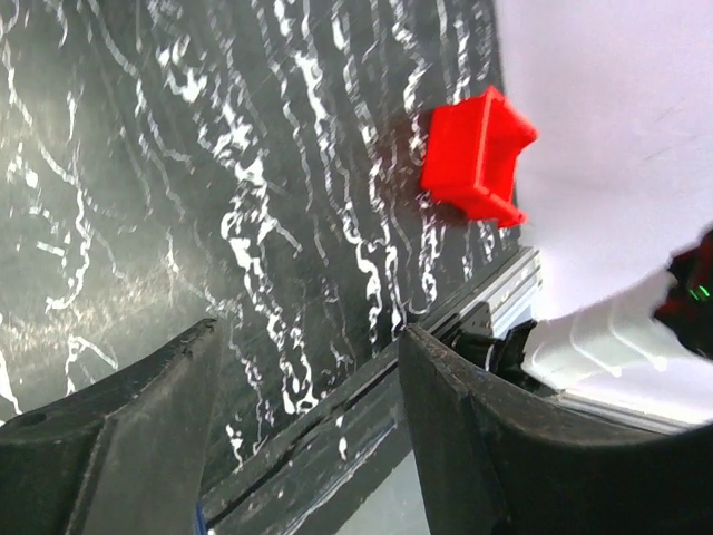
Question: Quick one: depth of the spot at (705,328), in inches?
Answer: Roughly 13.8 in from the viewpoint.

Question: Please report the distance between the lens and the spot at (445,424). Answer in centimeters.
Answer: Maybe 10.0 cm.

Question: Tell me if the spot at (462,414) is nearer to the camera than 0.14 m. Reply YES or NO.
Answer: YES.

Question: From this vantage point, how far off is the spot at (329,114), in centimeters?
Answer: 47.4 cm from the camera.

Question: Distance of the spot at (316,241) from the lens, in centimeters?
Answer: Estimated at 47.2 cm.

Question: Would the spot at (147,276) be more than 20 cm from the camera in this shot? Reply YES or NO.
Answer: YES.

